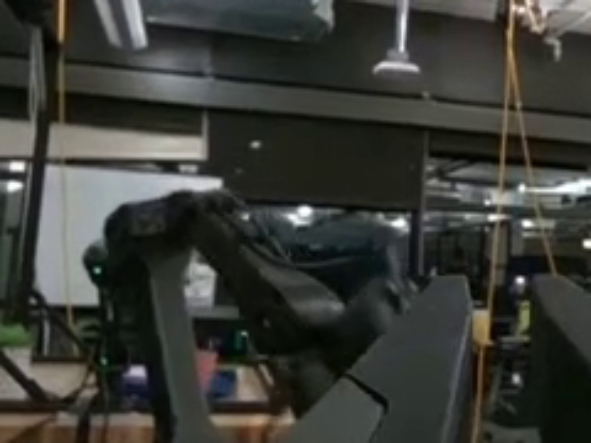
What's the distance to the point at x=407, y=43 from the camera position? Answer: Roughly 527.9 cm from the viewpoint.
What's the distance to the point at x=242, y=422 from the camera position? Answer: Roughly 179.4 cm from the viewpoint.
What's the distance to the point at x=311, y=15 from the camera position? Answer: Roughly 486.6 cm from the viewpoint.
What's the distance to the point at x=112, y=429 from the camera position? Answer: Roughly 170.1 cm from the viewpoint.
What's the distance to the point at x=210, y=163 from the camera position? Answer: Roughly 528.4 cm from the viewpoint.
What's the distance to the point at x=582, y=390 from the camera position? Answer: Roughly 7.9 cm from the viewpoint.
